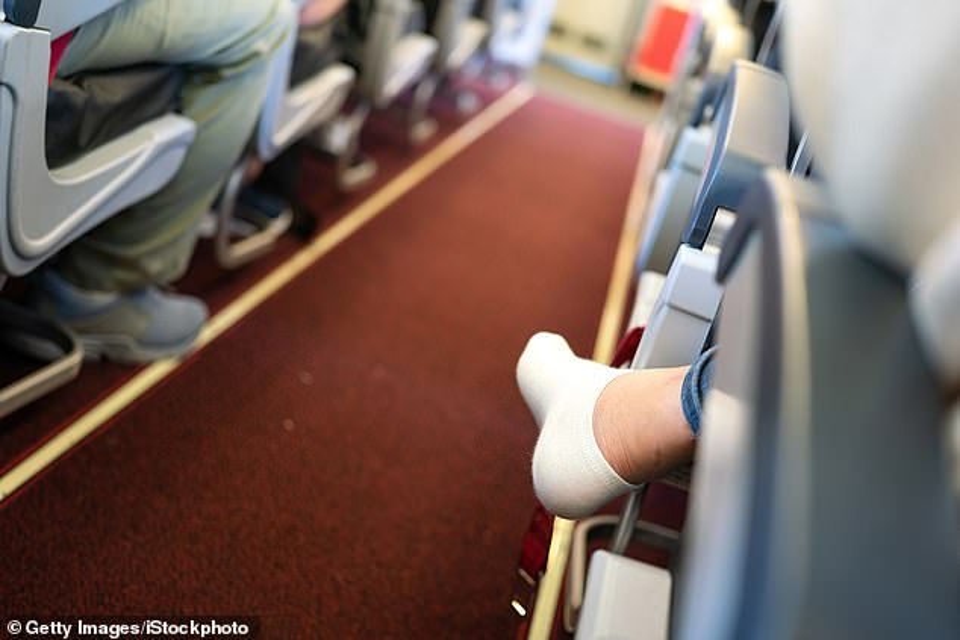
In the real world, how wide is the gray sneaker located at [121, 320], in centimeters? 10.6
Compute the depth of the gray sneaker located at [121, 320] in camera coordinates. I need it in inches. 82.3
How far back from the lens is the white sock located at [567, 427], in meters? 1.371
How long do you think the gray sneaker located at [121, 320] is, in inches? 10.9
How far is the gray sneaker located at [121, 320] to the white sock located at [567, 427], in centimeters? 98.4
